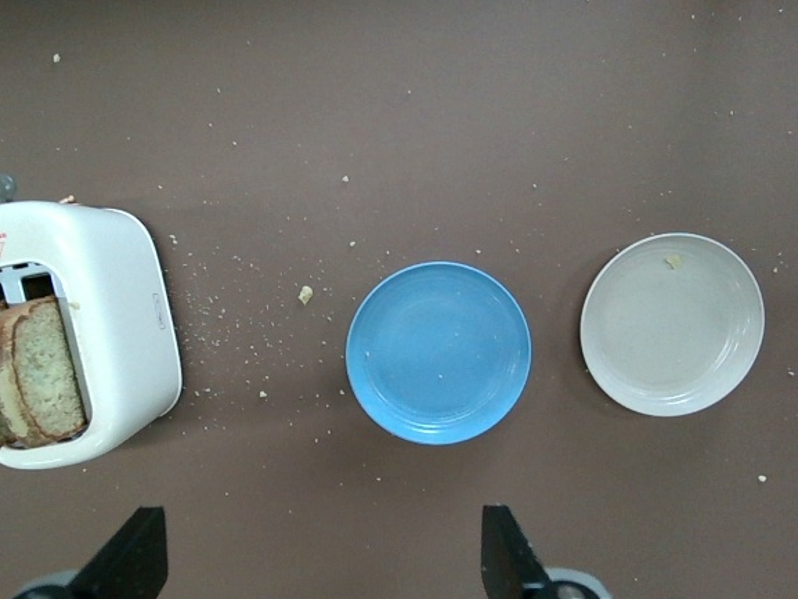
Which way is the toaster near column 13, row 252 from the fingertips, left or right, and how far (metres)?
It comes to 0.267 metres left.
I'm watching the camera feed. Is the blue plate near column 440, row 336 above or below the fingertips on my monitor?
In the picture, the blue plate near column 440, row 336 is above the fingertips.
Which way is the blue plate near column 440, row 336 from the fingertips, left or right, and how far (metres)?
It comes to 0.097 metres right.
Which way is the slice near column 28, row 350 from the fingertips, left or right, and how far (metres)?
It comes to 0.230 metres left.
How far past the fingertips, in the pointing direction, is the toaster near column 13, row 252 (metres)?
0.267 metres.
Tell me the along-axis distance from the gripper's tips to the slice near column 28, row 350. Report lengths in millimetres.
The slice near column 28, row 350 is 222 millimetres ahead.
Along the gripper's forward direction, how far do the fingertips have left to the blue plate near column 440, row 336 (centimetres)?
42.4 centimetres in the pointing direction.
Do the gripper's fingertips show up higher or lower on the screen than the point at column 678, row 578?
The gripper's fingertips are higher in the camera image.
